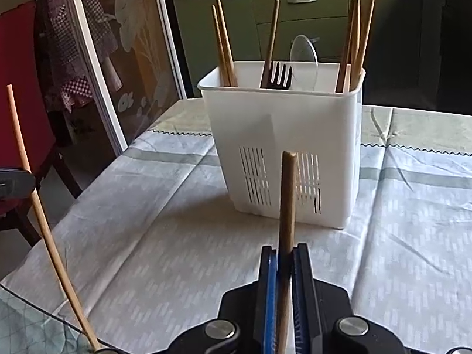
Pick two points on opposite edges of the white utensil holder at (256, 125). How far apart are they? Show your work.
True size ≈ 13.6 cm
Edge pixels: (214, 139), (358, 147)
Apparent size = sqrt((358 - 214)^2 + (147 - 139)^2) = 144 px
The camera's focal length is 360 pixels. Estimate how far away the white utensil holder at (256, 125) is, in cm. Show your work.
Distance from the camera = focal length * true size / apparent size = 360 * 13.6 / 144 = 34.0 cm
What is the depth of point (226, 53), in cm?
34.1
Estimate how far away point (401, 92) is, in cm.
195.9
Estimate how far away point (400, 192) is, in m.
0.400
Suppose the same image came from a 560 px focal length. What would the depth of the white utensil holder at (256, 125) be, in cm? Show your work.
Distance from the camera = focal length * true size / apparent size = 560 * 13.6 / 144 = 52.9 cm
